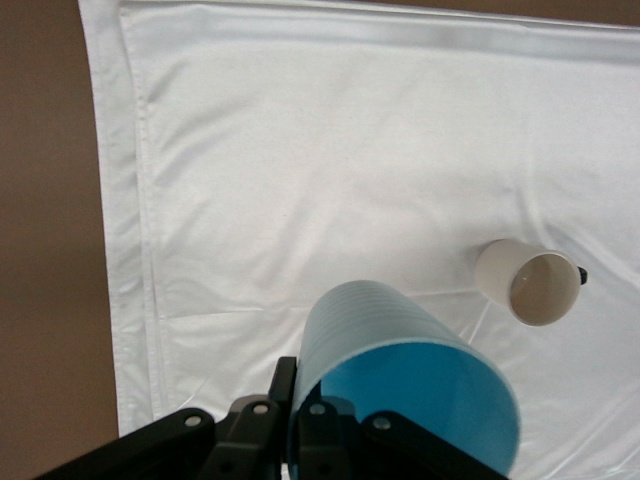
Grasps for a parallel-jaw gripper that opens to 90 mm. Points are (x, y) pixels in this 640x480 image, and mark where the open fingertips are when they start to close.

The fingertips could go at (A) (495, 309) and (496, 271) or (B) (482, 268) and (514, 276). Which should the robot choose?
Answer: B

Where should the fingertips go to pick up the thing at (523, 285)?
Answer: [[477, 297], [514, 283]]

